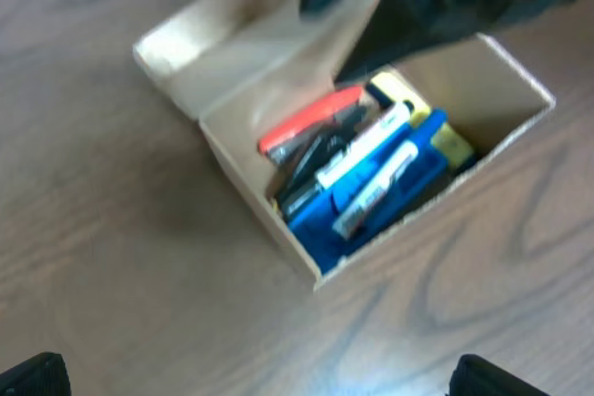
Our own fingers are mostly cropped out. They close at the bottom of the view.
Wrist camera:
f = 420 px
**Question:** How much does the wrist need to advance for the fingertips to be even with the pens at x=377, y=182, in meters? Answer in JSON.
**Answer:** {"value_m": 0.239}

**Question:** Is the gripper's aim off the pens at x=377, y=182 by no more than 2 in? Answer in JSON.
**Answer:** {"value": false}

